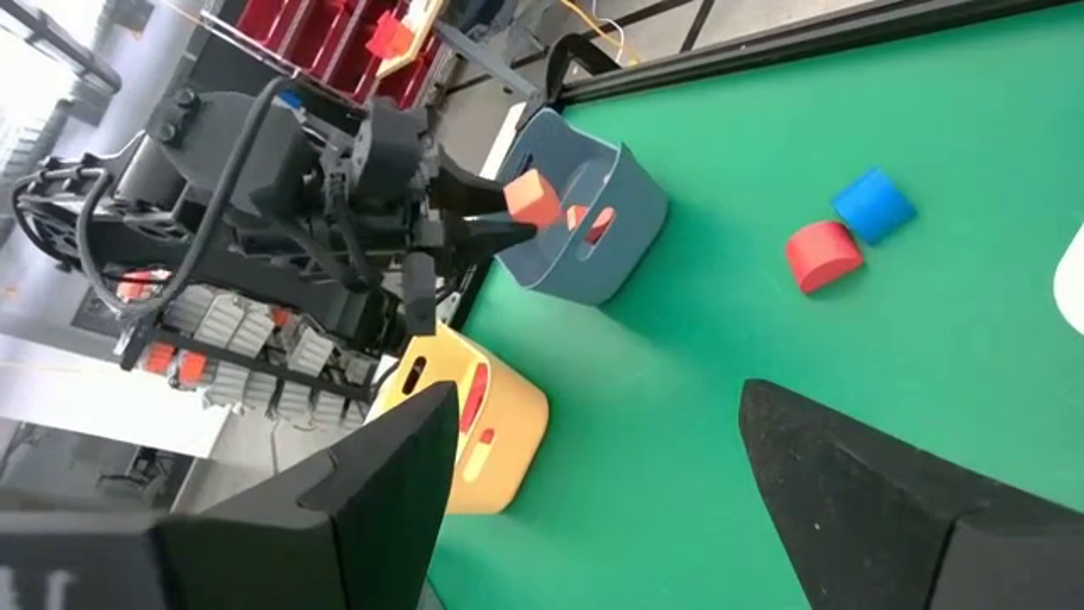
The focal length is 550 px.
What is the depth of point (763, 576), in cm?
29.3
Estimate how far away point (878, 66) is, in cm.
35.8
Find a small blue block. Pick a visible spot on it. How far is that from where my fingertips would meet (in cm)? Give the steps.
Where the fingertips would meet: at (596, 399), depth ≈ 10.9 cm
Small blue block: at (874, 209), depth ≈ 30.4 cm
Ahead = object depth − fingertip depth = 30.4 − 10.9 = 19.5 cm
Right of the fingertips ≈ 17.5 cm
Down from the fingertips ≈ -7.3 cm
Total distance = √(ahead² + right² + down²) = √(19.5² + 17.5² + (-7.3)²) = 27.2 cm
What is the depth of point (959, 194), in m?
0.288
